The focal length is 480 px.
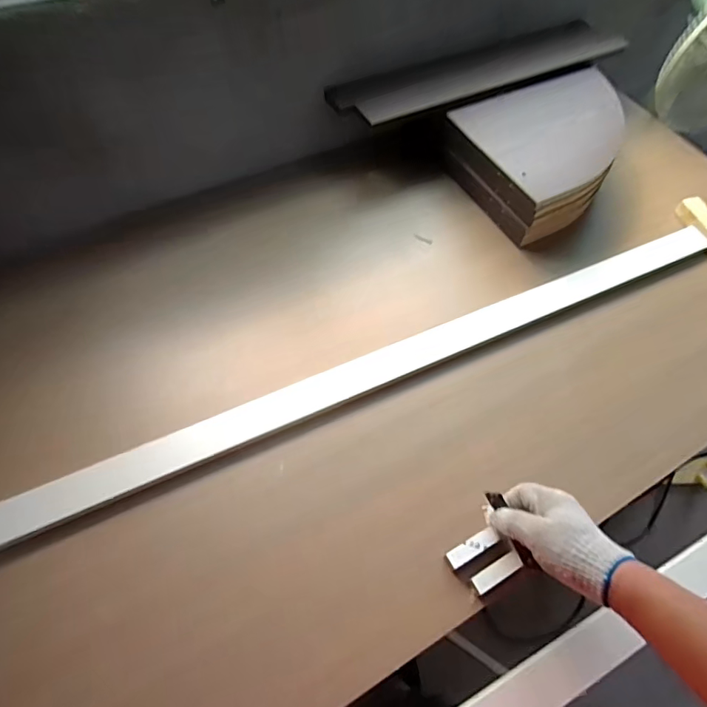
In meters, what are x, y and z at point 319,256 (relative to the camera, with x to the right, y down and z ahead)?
(-0.056, -0.162, 0.810)

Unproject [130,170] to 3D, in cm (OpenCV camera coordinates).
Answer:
(-33.6, -27.6, 72.9)

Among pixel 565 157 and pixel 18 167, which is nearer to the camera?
pixel 18 167

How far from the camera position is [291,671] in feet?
2.047

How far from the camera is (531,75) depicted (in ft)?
3.269

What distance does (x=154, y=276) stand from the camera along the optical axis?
75.9 cm

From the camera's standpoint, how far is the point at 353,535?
28.70 inches

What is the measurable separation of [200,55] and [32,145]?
0.263 m

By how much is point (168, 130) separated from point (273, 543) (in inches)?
24.98

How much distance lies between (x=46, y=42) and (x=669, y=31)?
1.409m

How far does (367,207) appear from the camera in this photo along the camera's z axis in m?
0.818

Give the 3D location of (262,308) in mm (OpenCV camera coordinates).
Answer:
(-149, -73, 790)

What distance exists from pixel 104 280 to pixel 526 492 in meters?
0.659

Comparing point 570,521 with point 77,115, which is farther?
point 77,115

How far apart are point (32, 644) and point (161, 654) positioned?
0.141 metres

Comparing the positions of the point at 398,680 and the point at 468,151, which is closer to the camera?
the point at 468,151

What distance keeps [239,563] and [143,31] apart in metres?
0.744

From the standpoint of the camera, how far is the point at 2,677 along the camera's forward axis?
529mm

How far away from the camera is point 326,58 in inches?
31.15

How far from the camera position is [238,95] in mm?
739

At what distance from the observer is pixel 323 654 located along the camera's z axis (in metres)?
0.648

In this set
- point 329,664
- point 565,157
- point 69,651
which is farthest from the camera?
point 565,157

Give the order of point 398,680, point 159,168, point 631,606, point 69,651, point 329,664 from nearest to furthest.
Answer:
point 631,606
point 69,651
point 329,664
point 159,168
point 398,680
